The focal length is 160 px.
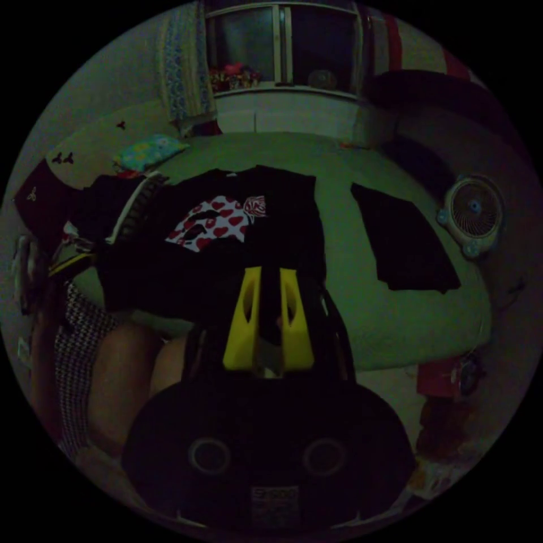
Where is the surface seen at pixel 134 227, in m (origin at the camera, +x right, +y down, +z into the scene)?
(-0.477, -0.170, 0.412)

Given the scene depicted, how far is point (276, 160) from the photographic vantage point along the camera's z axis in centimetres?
67.2

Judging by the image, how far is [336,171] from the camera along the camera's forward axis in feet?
1.969

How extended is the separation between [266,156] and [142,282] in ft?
2.687

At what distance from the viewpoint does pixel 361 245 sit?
0.365 metres

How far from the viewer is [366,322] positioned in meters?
0.283

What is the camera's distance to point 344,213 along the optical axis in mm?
426

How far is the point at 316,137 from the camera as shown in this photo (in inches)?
41.86

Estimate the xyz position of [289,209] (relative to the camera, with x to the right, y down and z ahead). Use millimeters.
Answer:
(47, -189, 424)

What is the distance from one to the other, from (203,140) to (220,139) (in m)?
0.262

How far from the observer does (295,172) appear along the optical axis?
0.582 meters

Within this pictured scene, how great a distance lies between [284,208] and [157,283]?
0.391 metres

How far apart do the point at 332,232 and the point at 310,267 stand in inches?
5.38

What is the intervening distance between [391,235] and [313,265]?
0.267 metres

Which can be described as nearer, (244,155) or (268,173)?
(268,173)

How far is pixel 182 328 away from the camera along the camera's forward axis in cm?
30.5

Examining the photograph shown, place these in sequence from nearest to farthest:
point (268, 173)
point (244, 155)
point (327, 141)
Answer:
1. point (268, 173)
2. point (244, 155)
3. point (327, 141)

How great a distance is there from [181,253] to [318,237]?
34.5cm

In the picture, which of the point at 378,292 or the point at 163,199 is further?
the point at 163,199

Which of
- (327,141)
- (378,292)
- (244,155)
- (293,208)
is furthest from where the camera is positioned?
(327,141)

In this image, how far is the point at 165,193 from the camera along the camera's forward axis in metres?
0.530

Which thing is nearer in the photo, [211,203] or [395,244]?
[395,244]

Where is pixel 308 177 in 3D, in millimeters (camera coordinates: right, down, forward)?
(131, -366, 518)
